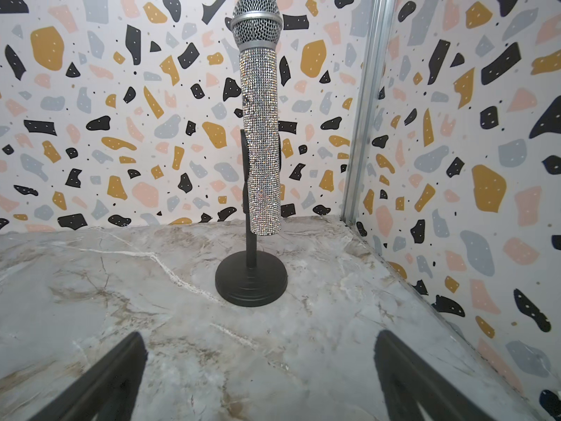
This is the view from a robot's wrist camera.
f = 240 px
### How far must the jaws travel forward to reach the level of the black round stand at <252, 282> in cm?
20.0 cm

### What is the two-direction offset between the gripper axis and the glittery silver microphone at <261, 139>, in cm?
right: 0.4 cm, up: 3.6 cm

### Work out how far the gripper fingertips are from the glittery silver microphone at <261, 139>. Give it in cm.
19.9 cm

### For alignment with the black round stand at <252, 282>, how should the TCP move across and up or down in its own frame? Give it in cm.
left: 0.9 cm, down: 15.8 cm

